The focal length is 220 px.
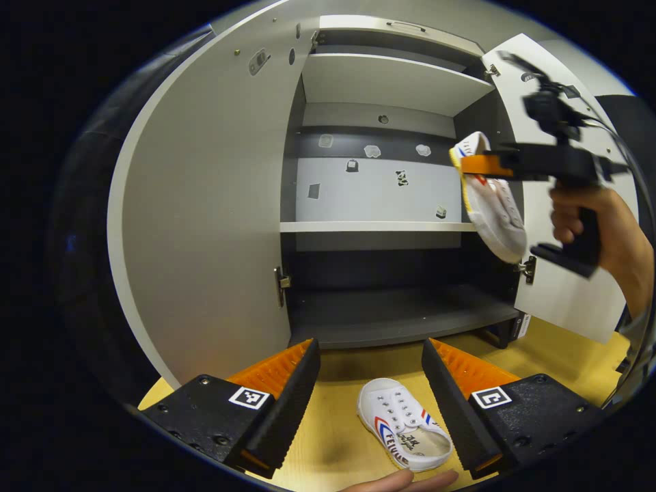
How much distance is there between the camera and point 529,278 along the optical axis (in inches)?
10.64

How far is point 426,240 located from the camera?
0.552 m

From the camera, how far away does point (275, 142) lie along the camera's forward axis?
9.86 inches

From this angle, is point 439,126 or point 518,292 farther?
point 439,126

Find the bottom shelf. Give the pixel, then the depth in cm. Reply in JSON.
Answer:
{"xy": [398, 315], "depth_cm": 36.8}

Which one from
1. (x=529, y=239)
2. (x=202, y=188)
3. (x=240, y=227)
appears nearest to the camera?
(x=202, y=188)

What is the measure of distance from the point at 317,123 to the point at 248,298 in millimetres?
567

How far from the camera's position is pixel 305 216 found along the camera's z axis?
57.4 centimetres

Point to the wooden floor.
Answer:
(548, 355)

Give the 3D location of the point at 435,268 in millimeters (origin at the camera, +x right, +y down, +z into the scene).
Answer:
(302, 75, 560)

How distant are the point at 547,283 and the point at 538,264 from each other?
0.046 metres

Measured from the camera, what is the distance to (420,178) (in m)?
0.551

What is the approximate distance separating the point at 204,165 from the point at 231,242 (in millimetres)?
75

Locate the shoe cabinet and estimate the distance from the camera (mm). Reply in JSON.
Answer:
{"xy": [378, 226], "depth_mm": 297}

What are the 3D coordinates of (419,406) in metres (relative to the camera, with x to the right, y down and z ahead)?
(0.111, 0.257, 0.205)

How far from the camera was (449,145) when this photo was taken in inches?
20.78

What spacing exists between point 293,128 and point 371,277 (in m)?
0.469

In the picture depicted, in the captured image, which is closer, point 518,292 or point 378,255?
point 518,292

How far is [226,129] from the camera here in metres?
0.127

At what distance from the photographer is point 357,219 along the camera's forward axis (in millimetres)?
573
